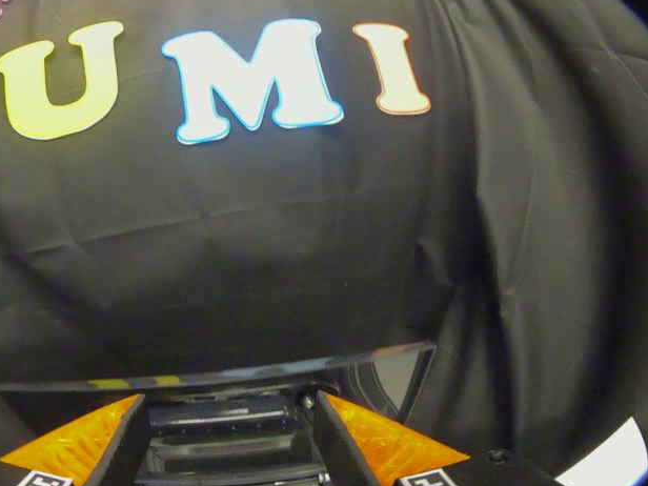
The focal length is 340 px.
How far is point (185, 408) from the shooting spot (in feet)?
0.694

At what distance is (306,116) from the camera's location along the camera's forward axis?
27.41 inches

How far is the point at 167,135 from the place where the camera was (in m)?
0.624

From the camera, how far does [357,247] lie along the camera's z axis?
841 mm

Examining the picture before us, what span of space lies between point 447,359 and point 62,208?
1187mm

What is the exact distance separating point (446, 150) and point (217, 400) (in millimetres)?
871

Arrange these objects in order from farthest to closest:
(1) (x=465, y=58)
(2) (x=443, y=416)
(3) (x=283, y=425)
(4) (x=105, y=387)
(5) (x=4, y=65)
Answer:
(2) (x=443, y=416)
(1) (x=465, y=58)
(5) (x=4, y=65)
(3) (x=283, y=425)
(4) (x=105, y=387)

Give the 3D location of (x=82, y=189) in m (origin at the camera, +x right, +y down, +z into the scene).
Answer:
(-0.510, -0.142, 0.588)

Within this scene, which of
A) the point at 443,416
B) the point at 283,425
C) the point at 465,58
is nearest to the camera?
the point at 283,425

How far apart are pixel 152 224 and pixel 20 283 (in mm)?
404

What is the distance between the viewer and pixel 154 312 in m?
0.716

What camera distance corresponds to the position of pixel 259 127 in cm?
67.2

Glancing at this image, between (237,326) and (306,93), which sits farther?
(237,326)

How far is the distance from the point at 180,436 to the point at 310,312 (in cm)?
64.6

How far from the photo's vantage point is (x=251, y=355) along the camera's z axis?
83.6 centimetres

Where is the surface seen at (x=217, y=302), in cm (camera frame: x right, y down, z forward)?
(-24.7, 16.1, 75.5)

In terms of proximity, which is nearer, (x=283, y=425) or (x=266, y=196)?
(x=283, y=425)

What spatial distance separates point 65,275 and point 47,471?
772 millimetres

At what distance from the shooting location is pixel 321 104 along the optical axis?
70.0 cm

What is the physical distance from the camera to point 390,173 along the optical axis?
82.0 cm

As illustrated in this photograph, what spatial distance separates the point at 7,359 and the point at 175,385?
87.8 cm

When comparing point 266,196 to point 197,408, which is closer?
point 197,408

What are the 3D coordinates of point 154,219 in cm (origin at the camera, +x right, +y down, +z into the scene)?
(-35.9, -6.2, 65.9)
